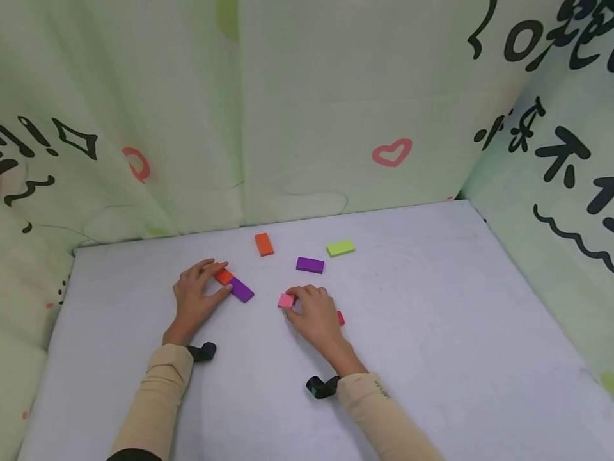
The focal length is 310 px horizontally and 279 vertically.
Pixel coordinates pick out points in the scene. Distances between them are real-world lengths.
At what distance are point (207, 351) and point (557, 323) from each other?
68.7 centimetres

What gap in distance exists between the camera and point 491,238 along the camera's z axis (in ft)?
2.556

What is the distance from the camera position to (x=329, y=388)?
508 millimetres

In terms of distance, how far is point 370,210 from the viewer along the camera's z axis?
0.813m

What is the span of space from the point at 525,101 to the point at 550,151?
14.6cm

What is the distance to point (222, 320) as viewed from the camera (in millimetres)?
621

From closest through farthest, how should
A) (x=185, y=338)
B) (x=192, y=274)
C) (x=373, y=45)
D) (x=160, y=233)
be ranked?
(x=373, y=45)
(x=185, y=338)
(x=192, y=274)
(x=160, y=233)

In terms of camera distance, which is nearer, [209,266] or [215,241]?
[209,266]

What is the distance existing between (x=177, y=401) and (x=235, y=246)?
0.363 metres

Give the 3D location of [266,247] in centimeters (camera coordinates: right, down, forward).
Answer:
(-9.5, 4.3, 71.6)

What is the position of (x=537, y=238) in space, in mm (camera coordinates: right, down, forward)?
(448, 17, 653)

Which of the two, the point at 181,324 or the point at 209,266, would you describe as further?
the point at 209,266

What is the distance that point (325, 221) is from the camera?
79.5 cm

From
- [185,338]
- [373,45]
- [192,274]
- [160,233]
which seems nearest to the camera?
[373,45]

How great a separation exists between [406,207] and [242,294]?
1.600ft

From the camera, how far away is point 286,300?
64.1 cm

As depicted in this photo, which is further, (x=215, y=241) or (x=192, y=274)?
(x=215, y=241)

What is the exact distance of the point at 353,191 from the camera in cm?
74.5

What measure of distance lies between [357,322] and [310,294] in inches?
4.89

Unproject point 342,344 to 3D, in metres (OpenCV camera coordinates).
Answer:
(0.059, 0.216, 0.537)

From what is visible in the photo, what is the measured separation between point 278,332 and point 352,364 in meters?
0.164

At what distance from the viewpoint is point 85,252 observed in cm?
69.1

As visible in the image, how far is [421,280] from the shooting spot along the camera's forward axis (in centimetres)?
71.3
